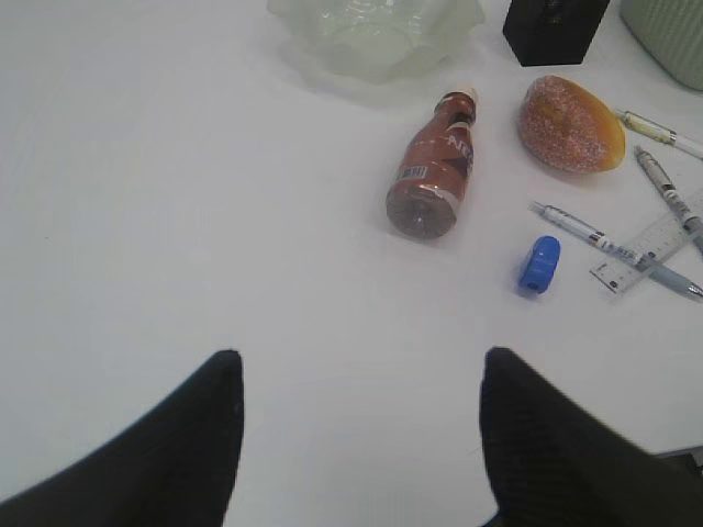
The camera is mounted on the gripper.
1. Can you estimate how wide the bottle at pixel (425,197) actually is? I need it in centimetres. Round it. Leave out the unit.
5
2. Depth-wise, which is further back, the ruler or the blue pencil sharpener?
ruler
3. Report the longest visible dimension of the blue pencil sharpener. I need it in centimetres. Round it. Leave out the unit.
4
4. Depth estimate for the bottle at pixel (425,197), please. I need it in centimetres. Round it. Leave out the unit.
40
